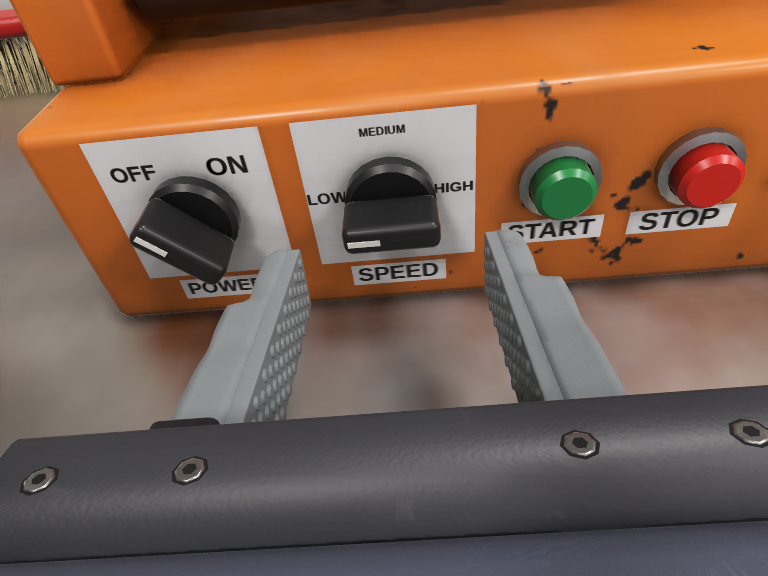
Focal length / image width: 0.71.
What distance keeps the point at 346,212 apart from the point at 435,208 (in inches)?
1.23

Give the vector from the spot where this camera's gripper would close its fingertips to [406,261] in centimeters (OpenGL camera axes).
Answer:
(0.6, 0.6, -6.7)

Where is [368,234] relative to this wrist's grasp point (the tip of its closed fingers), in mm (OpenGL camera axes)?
(-8, 13, -20)

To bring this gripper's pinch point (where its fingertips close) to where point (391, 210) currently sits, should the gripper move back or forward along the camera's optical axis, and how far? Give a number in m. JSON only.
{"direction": "forward", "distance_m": 0.026}

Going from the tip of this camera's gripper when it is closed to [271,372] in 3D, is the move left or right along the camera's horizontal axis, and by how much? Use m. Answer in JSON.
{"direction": "left", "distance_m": 0.027}

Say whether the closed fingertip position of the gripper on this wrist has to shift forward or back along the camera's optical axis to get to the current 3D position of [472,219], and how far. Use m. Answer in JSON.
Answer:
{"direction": "forward", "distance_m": 0.052}

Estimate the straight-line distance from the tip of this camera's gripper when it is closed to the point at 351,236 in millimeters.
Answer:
28

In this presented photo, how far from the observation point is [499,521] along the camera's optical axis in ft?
0.199

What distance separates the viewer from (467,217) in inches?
8.47

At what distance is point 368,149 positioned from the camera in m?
0.195

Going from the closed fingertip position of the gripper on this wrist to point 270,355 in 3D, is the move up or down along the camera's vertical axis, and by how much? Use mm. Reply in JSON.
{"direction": "down", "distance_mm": 20}

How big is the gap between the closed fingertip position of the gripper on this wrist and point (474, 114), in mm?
64

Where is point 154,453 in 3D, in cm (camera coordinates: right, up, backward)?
(-3.2, -2.3, -7.5)

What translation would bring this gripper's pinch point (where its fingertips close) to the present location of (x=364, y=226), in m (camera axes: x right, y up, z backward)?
(-0.010, 0.015, -0.021)

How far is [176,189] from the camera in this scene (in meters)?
0.195

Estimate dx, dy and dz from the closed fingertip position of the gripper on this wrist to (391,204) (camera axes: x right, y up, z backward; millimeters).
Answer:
(-1, 24, -28)

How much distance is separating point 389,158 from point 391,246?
32mm

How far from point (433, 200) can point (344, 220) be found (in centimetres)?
3.2

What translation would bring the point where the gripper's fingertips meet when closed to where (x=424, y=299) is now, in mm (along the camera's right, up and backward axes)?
(15, -11, -83)

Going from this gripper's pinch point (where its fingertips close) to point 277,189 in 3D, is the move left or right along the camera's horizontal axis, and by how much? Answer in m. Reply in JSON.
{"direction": "left", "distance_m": 0.043}
